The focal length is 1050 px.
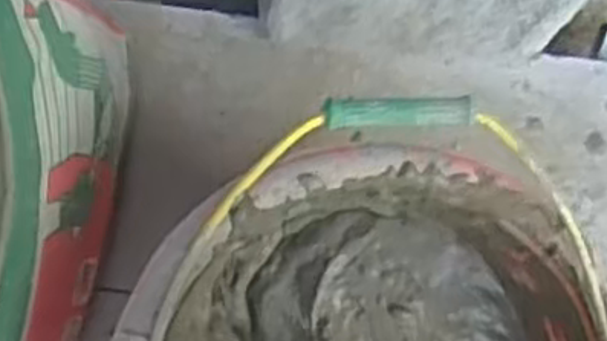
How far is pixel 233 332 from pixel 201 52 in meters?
0.19

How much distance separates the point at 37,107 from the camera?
540 mm

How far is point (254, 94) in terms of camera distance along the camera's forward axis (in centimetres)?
72.3

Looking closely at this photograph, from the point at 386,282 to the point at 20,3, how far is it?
26.9 centimetres

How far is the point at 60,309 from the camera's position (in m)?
0.61

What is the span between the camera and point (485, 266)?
2.085ft

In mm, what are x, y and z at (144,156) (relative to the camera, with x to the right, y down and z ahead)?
(-107, -9, 699)

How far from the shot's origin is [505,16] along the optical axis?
27.93 inches

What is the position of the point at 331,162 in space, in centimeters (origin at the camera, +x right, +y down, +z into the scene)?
(1.4, -0.4, 54.3)

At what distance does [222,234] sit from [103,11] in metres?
0.21

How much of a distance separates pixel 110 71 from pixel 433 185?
22.2 centimetres

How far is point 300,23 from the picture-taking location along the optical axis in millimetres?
682

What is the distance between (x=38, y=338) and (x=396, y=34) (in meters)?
0.30

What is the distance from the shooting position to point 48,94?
552 millimetres

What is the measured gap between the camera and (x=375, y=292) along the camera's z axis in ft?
2.08

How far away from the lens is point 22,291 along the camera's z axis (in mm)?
555

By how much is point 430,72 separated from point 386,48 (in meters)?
0.06

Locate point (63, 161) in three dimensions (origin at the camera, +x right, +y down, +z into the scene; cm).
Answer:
(-13.6, -0.5, 58.4)
